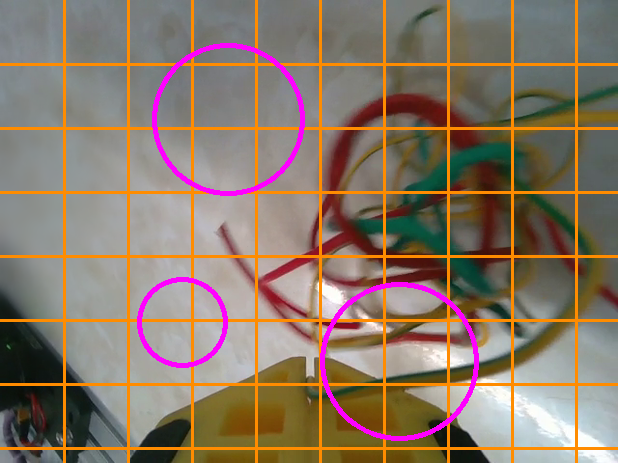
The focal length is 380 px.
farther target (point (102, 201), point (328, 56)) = point (102, 201)
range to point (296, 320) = 174 mm
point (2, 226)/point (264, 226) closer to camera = point (264, 226)
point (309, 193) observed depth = 162 mm
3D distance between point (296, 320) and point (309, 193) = 58 mm
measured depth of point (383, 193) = 145 mm
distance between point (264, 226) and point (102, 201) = 137 mm
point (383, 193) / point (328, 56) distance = 59 mm
